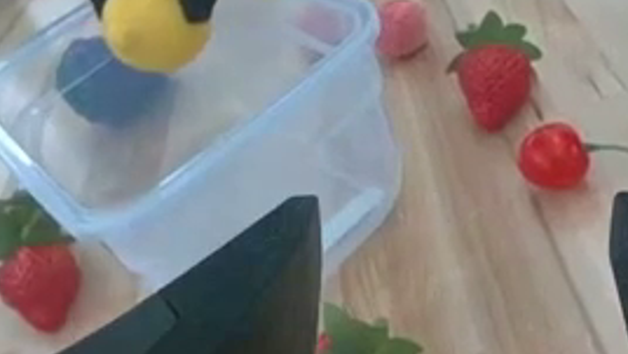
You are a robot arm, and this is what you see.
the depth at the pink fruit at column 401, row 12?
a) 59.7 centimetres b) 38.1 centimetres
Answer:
b
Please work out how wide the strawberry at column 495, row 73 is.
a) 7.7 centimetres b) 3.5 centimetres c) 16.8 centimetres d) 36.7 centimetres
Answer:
b
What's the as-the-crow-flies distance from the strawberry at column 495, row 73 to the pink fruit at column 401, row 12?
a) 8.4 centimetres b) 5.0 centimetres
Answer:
a
